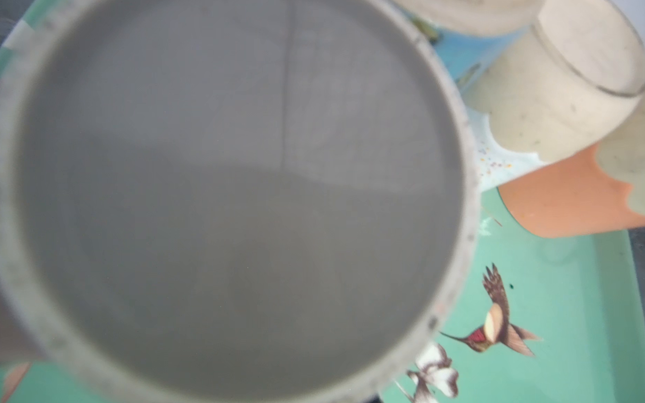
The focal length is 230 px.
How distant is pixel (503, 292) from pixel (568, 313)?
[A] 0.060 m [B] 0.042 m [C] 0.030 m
[A] 0.060 m
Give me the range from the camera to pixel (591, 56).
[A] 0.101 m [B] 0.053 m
[A] 0.101 m
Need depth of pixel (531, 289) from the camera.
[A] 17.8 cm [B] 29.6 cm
[A] 17.8 cm
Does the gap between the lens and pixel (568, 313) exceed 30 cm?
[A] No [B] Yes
[A] No
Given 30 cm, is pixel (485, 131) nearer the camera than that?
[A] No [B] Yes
[B] Yes
